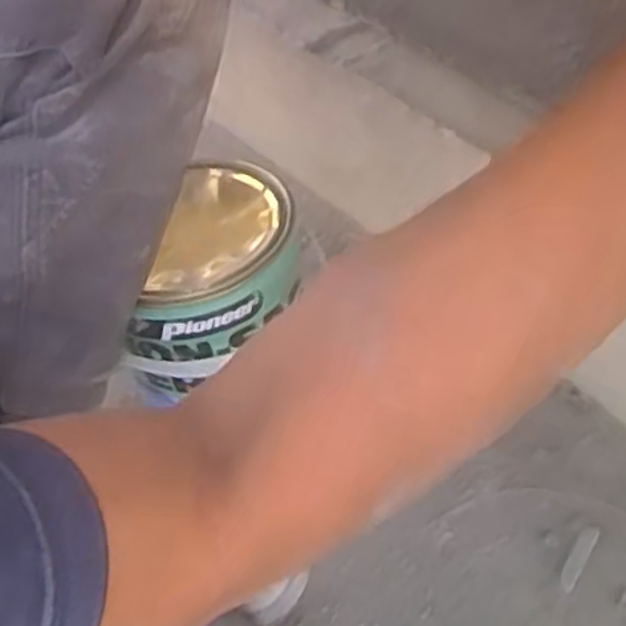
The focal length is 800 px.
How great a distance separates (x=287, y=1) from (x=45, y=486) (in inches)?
30.01

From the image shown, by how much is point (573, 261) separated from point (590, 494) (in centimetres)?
45.2

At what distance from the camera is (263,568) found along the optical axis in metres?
0.232

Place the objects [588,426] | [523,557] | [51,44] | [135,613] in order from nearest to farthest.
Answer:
[135,613]
[51,44]
[523,557]
[588,426]

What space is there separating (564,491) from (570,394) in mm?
95

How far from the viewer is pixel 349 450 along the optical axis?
22.4cm

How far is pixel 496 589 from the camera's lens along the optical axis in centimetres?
57.1

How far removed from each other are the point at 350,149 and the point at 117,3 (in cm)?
46.9

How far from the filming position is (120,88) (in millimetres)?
404

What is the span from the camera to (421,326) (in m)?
0.221

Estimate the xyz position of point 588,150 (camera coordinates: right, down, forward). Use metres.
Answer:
(0.073, -0.043, 0.213)

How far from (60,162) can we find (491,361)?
278 millimetres

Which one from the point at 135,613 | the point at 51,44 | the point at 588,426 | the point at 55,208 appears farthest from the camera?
the point at 588,426

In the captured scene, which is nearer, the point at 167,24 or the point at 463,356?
the point at 463,356

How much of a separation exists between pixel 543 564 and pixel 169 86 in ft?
1.369

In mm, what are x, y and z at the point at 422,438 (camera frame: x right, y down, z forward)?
(31, 36, 224)

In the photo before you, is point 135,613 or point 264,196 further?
point 264,196

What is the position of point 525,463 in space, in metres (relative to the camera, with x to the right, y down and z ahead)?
(0.177, 0.125, 0.647)

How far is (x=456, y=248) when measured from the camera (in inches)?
8.74

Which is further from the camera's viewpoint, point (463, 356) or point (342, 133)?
point (342, 133)

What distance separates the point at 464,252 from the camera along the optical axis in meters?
0.222

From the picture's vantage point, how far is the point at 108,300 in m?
0.493

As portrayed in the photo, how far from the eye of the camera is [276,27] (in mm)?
816
